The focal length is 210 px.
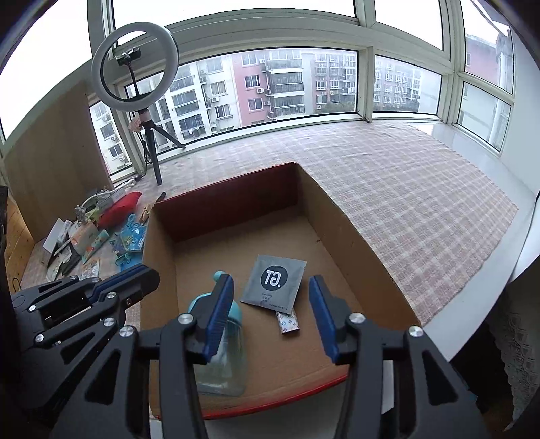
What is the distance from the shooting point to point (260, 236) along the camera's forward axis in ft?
1.13

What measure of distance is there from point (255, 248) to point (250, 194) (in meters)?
0.09

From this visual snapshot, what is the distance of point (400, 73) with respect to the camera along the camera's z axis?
0.62 m

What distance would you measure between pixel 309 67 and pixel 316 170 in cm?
44.0

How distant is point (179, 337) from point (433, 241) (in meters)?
0.40

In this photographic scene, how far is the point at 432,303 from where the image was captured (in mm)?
217

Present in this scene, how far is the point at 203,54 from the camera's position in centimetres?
42.8

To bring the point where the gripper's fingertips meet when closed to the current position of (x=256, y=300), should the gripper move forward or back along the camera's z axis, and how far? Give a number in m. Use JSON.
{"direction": "forward", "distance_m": 0.125}

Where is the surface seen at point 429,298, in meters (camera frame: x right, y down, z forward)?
(0.232, 0.107, 0.224)

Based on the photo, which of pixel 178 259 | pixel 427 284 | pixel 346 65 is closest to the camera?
pixel 427 284

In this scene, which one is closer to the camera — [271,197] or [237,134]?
[271,197]

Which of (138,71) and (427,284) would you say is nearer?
(427,284)

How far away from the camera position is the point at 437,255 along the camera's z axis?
0.882 feet

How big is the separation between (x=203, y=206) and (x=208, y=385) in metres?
0.26

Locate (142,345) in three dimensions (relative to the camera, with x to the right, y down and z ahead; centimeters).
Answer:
(-5.2, 4.8, 6.1)

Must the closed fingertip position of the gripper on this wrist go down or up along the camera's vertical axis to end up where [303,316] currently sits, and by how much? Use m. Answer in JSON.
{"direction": "down", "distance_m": 0.079}

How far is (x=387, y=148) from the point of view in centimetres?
54.3

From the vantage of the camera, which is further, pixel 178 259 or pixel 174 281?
pixel 178 259

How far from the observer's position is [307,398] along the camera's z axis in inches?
6.65

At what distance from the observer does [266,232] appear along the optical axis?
0.35m

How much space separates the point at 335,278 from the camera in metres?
0.27

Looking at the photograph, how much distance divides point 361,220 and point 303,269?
15.8 cm

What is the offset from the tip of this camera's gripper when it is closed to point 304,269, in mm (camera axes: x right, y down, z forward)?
(43, 22, 138)

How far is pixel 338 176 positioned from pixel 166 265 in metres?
0.39

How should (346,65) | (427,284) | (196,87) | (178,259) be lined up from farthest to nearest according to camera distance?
1. (346,65)
2. (196,87)
3. (178,259)
4. (427,284)

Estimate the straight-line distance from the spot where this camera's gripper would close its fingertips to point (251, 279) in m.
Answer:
0.15

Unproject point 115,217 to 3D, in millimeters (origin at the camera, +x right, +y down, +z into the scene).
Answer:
(-366, -17, 389)
